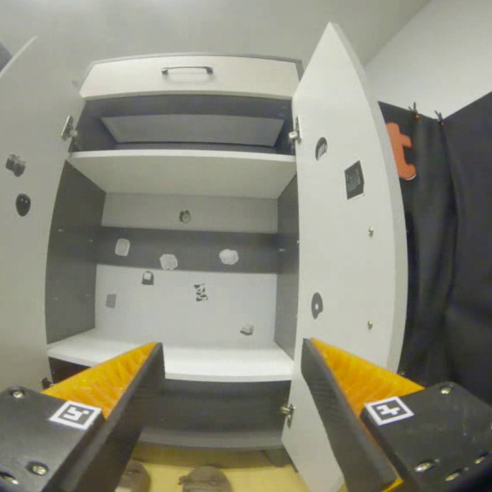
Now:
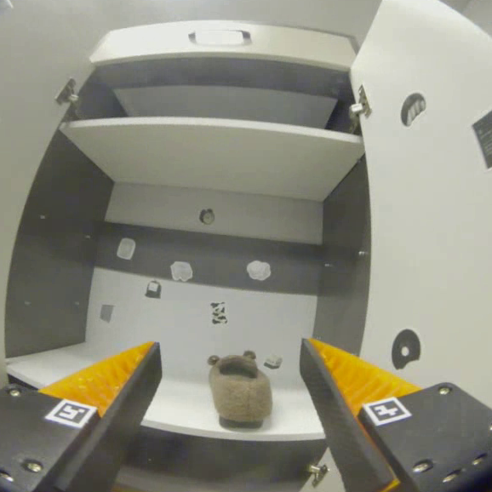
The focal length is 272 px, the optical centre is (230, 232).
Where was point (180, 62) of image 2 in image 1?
[157, 98]
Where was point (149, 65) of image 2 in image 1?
[131, 101]
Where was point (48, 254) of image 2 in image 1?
[67, 257]
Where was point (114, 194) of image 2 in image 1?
[107, 203]
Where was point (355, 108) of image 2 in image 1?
[292, 135]
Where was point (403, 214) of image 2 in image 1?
[313, 220]
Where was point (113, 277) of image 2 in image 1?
[114, 271]
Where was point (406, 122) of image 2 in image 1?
[317, 157]
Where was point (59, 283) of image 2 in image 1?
[75, 279]
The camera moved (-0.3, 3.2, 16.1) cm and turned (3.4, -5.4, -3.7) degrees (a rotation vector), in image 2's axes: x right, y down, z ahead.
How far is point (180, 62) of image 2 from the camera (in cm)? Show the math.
Match in image 1: (157, 98)
Lens distortion: too large to triangulate
Estimated depth ≈ 39.6 cm
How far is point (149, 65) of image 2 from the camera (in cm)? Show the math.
Match in image 1: (131, 101)
Lens distortion: too large to triangulate
Estimated depth ≈ 40.4 cm
